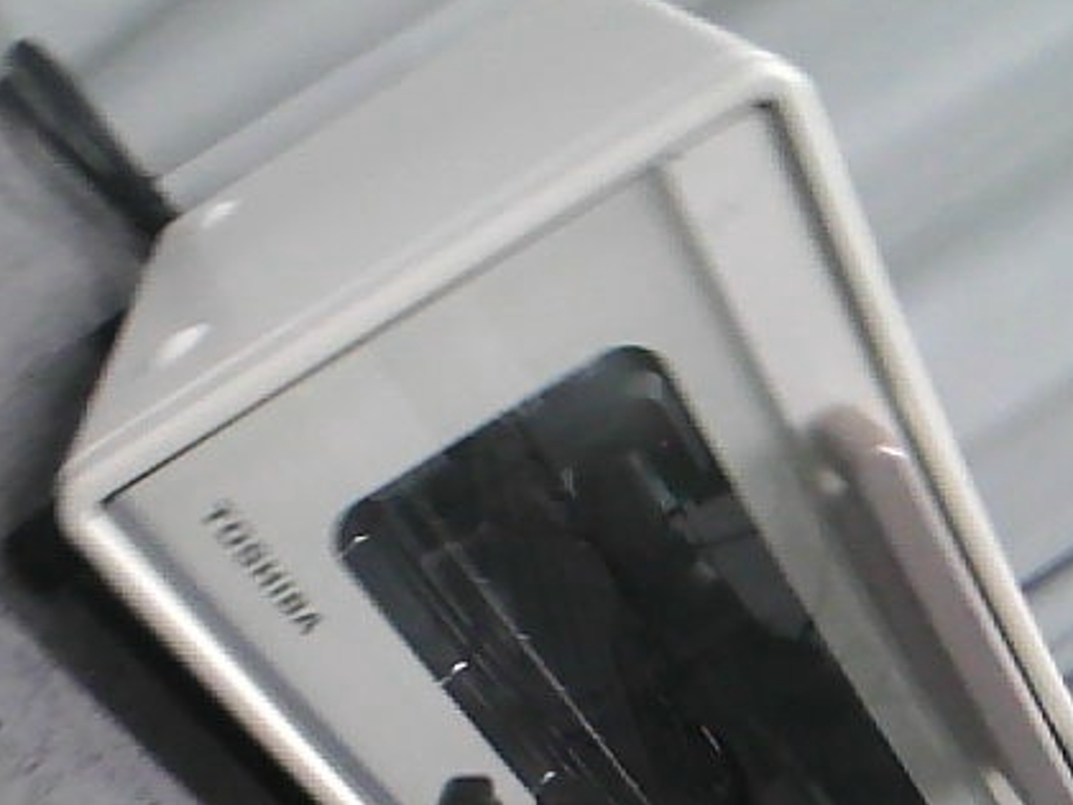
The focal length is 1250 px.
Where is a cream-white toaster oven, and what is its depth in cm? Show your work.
Location: (514, 453)
Endpoints: (286, 768), (961, 467)
Apparent span = √((961 − 286)² + (768 − 467)²) = 739 px
True span ≈ 17.7 cm
Distance from the camera = focal length × true span / apparent span = 1250 × 17.7 / 739 = 29.9 cm
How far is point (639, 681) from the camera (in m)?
0.337
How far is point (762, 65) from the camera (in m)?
0.261
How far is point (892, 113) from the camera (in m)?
0.628
